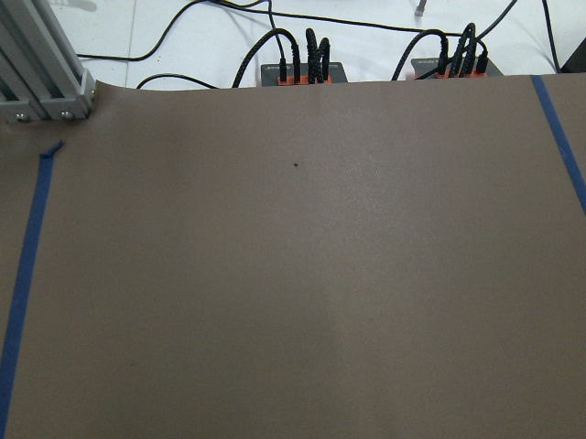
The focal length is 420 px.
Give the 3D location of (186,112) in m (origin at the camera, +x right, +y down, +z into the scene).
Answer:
(-0.087, -0.085, 0.342)

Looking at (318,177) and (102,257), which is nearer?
(102,257)

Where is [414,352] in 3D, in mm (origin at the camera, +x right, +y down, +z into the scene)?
(76, 85, 267)

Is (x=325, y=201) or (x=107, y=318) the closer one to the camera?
(x=107, y=318)

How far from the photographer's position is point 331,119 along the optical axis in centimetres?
34.4

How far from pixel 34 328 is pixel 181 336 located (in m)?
0.093

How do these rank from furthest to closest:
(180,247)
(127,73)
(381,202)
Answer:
(127,73) → (381,202) → (180,247)

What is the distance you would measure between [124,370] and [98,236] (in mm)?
94

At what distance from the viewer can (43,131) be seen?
32.7cm

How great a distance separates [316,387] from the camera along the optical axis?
255mm

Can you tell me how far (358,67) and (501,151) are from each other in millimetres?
230

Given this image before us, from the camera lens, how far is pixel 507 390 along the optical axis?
0.258 m

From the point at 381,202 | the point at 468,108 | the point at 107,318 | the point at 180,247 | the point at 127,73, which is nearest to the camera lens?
the point at 107,318

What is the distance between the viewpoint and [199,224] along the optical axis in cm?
30.0

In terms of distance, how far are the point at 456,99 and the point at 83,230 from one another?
310 mm

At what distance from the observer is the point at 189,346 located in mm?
264

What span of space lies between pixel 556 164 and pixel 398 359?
0.668ft

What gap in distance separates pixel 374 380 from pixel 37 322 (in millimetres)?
213

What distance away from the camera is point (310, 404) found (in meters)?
0.251

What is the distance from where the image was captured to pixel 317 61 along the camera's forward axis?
16.64 inches

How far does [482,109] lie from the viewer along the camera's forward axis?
1.159 ft

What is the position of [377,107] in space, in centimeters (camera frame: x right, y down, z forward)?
(6.9, -9.2, 35.1)

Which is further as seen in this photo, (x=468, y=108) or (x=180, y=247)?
(x=468, y=108)
